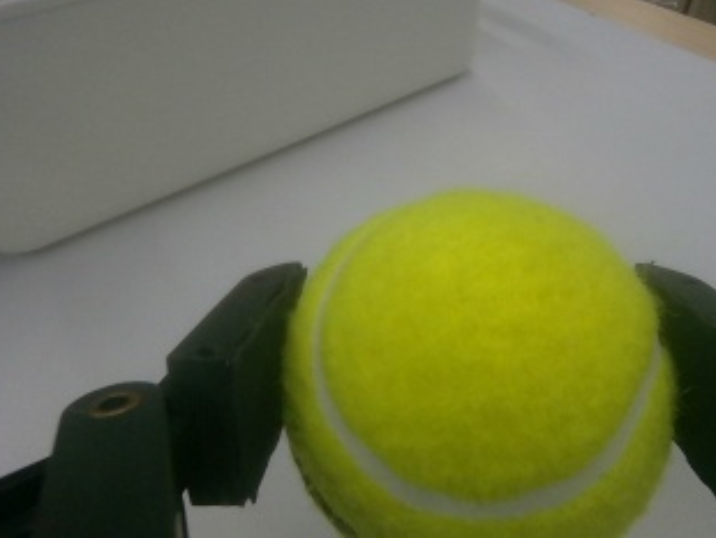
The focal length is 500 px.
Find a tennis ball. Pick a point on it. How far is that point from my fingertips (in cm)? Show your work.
Where the fingertips would meet: pixel (461, 290), depth ~ 11.2 cm
Tennis ball: pixel (479, 382), depth ~ 6.8 cm
Ahead = object depth - fingertip depth = 6.8 - 11.2 = -4.4 cm
Right of the fingertips ~ -0.1 cm
Down from the fingertips ~ 1.0 cm
Straight-line distance = sqrt(ahead**2 + right**2 + down**2) = sqrt((-4.4)**2 + (-0.1)**2 + 1.0**2) = 4.5 cm
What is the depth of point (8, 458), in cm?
15.7
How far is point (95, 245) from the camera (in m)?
0.216
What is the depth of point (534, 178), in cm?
23.8
